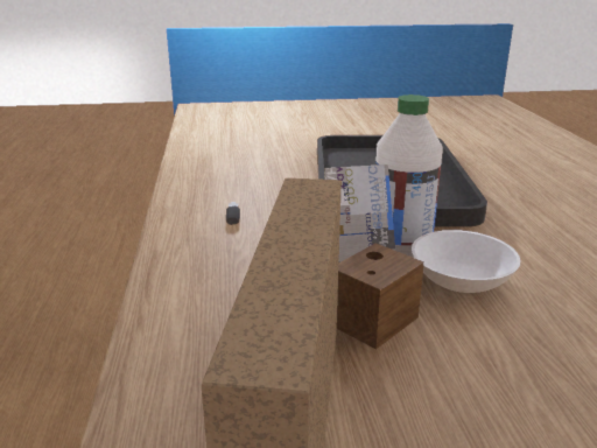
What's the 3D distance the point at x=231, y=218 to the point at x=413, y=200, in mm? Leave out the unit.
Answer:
214
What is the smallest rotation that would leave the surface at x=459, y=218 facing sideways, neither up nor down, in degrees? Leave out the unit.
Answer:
0
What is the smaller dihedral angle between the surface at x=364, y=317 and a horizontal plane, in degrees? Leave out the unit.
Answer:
90
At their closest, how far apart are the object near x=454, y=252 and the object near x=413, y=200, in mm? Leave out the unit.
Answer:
6
